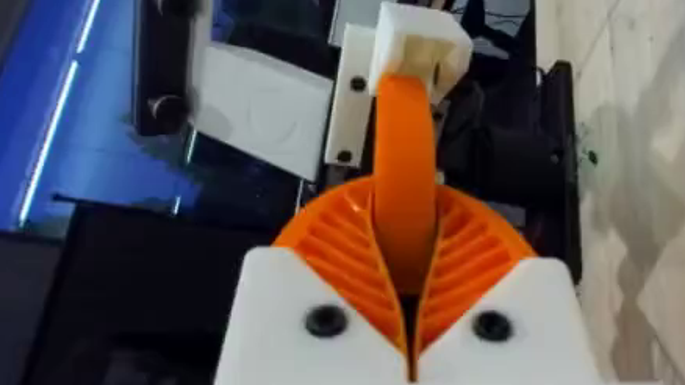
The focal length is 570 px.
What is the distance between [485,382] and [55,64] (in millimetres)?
2955

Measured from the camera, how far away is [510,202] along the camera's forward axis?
44.2 cm

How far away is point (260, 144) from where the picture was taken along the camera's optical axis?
332 millimetres

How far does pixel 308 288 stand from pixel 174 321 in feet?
4.32

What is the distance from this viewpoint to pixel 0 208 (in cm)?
249.9

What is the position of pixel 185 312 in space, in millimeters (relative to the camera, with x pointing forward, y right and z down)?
(1398, -364, 279)

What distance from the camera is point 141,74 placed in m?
0.34

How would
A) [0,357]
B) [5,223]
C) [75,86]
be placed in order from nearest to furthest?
[0,357] < [5,223] < [75,86]

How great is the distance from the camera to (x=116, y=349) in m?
1.26

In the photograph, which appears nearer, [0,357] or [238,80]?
[238,80]

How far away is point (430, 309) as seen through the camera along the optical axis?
14.8 cm

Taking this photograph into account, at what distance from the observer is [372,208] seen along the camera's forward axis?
175mm

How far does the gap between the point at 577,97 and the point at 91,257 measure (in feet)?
4.24

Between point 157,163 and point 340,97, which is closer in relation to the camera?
point 340,97

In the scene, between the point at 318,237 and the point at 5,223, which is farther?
the point at 5,223

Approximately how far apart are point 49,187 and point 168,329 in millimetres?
1490

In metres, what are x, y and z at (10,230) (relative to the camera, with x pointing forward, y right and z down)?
(2.285, -1.234, 0.140)

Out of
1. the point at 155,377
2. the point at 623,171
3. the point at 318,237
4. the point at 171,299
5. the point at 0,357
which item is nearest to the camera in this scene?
the point at 318,237

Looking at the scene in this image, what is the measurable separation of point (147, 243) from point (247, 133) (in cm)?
123.9

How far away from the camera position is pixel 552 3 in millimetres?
545

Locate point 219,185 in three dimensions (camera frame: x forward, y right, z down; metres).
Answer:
(2.663, -0.549, -0.034)

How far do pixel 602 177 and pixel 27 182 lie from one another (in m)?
2.63

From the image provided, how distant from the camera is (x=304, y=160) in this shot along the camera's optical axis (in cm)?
32.3
